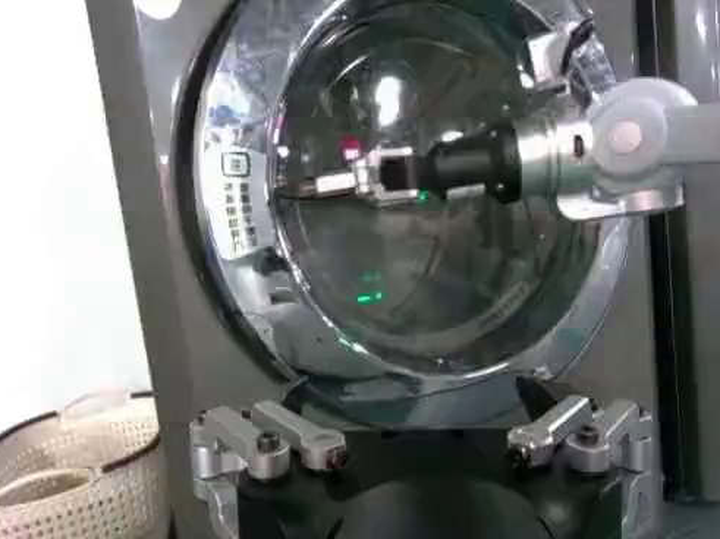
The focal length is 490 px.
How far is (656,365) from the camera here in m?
0.745

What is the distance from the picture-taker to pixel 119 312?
3.776 feet

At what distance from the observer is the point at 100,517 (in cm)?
75.3

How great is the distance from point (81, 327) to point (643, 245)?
3.759 feet

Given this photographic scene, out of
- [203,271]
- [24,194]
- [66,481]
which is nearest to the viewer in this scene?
[203,271]

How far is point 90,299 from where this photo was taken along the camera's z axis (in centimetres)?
113.0

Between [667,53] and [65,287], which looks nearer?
[667,53]

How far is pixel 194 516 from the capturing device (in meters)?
0.522

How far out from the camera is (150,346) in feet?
1.669

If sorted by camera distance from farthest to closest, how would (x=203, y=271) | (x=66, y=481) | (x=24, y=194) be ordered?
(x=24, y=194), (x=66, y=481), (x=203, y=271)

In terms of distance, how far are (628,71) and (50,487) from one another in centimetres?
103.4

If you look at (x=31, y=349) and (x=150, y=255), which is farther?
(x=31, y=349)

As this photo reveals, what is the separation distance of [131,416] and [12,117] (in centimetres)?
68.0

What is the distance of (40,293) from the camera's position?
1.100m

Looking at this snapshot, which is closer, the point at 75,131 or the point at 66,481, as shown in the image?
the point at 66,481

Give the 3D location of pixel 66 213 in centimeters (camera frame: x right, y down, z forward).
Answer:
(-63.7, -12.3, 109.9)

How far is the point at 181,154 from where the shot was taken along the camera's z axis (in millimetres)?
471

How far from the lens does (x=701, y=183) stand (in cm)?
67.7

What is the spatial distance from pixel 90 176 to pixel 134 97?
0.741 meters

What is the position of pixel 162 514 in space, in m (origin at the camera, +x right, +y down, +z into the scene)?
(-0.338, 0.421, 0.845)

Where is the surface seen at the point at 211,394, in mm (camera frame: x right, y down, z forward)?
(-153, 130, 512)

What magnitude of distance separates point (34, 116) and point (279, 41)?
2.820 ft
